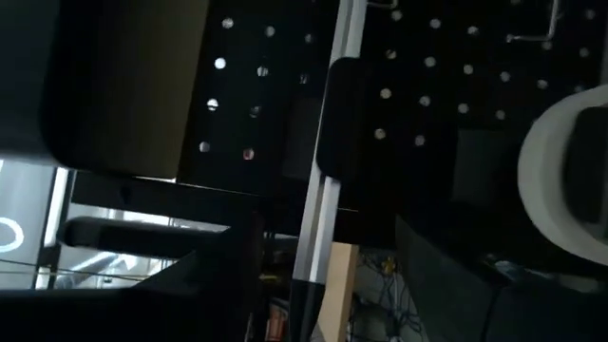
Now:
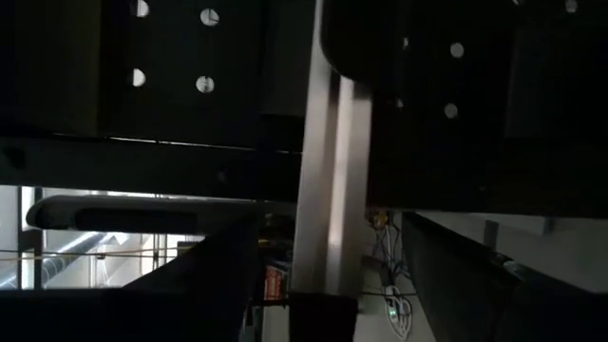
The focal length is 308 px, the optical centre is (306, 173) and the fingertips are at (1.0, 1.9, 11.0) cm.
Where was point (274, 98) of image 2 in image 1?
[291, 162]
